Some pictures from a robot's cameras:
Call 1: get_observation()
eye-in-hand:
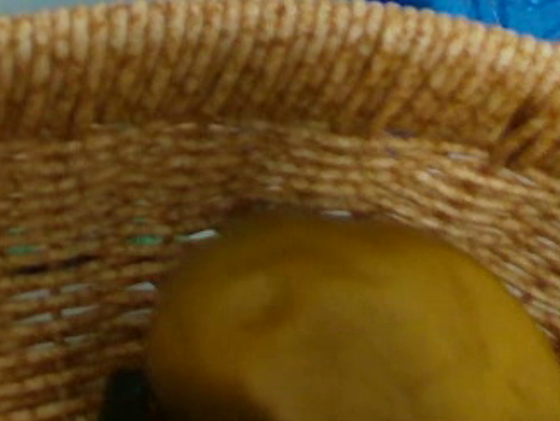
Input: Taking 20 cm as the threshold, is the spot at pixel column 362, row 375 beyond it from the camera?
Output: No
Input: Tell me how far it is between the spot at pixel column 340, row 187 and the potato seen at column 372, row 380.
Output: 4.3 cm
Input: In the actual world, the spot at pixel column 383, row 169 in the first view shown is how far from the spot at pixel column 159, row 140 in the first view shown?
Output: 4.0 cm
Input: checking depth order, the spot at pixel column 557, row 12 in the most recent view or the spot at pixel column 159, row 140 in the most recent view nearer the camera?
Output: The spot at pixel column 159, row 140 in the most recent view
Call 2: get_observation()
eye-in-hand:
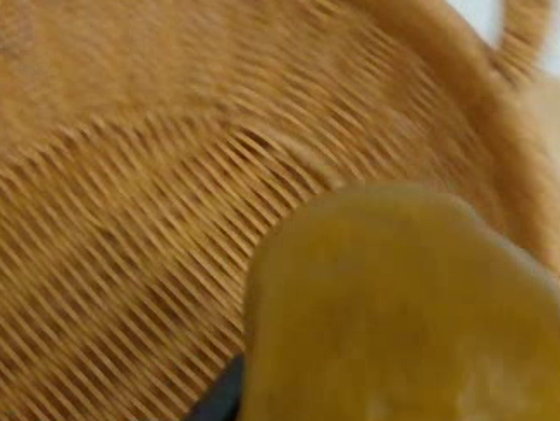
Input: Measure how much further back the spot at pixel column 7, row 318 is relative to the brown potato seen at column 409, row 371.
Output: 23.4 cm
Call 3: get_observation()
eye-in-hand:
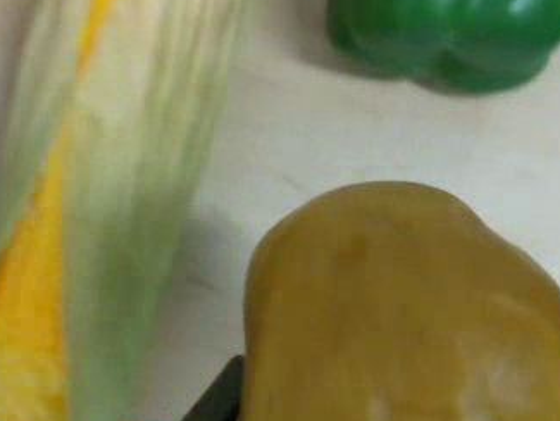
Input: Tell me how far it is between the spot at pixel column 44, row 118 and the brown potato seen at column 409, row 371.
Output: 12.5 cm
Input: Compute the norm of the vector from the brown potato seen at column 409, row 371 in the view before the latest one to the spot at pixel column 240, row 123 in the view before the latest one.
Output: 25.9 cm
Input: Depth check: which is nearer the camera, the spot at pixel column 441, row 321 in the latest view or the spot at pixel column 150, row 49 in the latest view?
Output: The spot at pixel column 441, row 321 in the latest view
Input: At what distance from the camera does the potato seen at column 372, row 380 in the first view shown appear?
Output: 15.0 cm
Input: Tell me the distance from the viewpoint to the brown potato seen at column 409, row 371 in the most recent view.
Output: 14.9 cm
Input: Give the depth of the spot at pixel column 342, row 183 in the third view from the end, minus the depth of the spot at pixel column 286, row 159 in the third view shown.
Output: -12.0 cm
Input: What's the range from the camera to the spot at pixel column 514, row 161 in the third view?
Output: 30.6 cm
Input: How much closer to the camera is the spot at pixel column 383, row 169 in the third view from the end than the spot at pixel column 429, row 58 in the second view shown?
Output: 16.7 cm
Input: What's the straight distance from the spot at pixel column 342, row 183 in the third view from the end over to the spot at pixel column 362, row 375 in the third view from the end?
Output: 4.2 cm
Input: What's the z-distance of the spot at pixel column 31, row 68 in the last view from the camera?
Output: 24.7 cm
